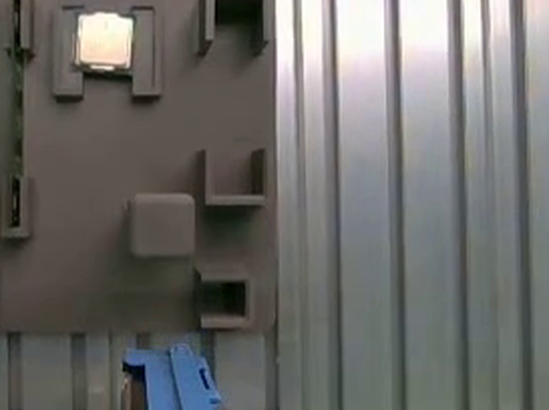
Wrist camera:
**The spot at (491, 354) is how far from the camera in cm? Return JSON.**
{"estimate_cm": 52.5}

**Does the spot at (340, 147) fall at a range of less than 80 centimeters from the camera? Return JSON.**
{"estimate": true}

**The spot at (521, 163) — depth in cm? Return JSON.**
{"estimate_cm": 53.0}

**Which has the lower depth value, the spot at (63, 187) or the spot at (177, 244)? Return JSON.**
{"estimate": "spot at (177, 244)"}

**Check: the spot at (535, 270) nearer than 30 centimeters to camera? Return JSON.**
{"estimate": false}

